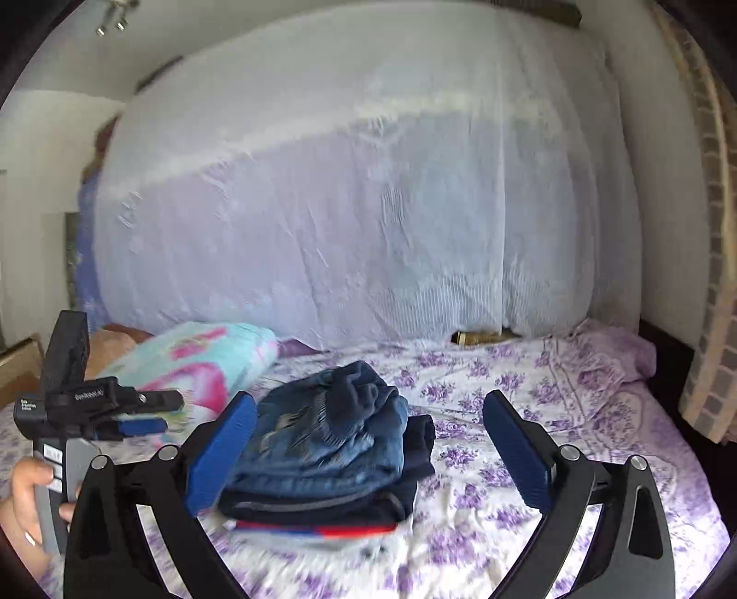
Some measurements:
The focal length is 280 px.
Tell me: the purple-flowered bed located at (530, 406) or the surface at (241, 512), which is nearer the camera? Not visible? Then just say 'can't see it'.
The surface at (241, 512)
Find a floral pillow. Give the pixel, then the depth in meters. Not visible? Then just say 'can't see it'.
(194, 364), 0.538 metres
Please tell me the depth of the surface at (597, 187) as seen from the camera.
0.471 metres
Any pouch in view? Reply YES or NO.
NO
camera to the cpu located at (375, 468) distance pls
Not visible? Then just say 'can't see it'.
can't see it
